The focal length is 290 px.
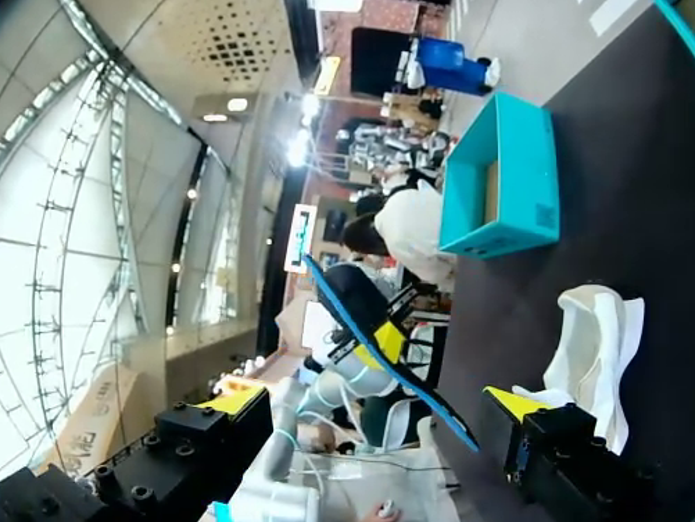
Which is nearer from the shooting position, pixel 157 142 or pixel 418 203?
pixel 418 203

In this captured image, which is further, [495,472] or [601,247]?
[495,472]

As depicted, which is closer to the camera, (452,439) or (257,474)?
(257,474)

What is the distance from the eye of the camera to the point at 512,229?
1.477 feet

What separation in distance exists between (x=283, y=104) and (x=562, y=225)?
6772 mm

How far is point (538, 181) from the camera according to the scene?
445mm

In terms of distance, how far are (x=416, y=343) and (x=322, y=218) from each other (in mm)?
5786

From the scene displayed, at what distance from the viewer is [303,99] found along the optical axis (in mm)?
5851

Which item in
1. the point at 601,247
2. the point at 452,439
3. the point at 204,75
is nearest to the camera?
the point at 601,247

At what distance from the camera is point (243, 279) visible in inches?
281.40

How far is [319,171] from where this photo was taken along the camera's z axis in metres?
6.71

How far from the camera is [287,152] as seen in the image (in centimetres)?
640.7

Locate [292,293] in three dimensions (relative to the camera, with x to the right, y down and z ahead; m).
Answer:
(-1.435, 0.822, 7.420)

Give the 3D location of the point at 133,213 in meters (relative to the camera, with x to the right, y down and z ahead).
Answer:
(-3.736, -0.911, 4.055)

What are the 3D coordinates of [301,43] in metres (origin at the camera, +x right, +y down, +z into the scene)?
(-1.143, -4.856, 5.155)

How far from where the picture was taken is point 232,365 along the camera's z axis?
264.26 inches

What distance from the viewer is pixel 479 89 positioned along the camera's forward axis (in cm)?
258.3

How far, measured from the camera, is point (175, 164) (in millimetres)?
4990

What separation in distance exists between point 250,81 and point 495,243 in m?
6.96

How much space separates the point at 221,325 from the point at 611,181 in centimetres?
745.5

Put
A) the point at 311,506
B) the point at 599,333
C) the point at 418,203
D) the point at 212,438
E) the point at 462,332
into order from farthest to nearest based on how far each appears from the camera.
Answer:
1. the point at 418,203
2. the point at 462,332
3. the point at 311,506
4. the point at 599,333
5. the point at 212,438

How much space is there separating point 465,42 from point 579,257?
4747 millimetres

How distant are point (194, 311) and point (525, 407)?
6896mm
